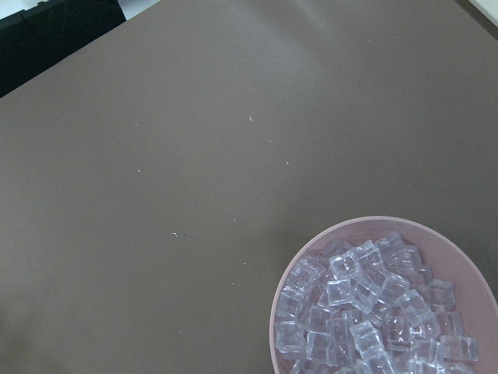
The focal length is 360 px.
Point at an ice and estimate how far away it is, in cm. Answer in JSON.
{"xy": [461, 347], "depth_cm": 33.3}
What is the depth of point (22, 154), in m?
0.426
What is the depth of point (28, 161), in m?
0.424
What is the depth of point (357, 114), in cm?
45.2
